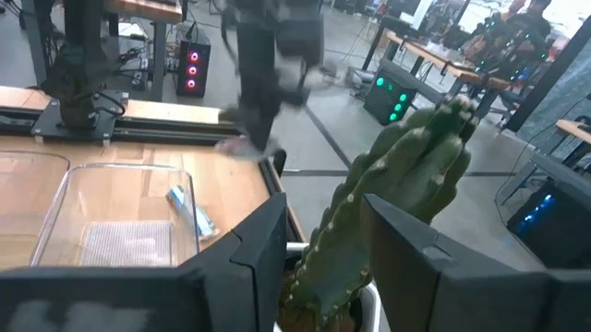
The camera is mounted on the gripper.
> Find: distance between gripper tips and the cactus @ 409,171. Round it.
3 in
